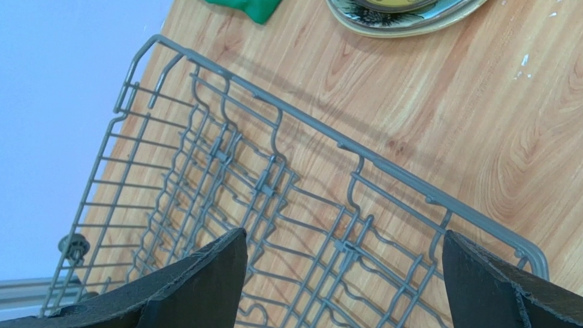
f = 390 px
forward end effector travel left to the dish rack at (344, 220):
137 millimetres.
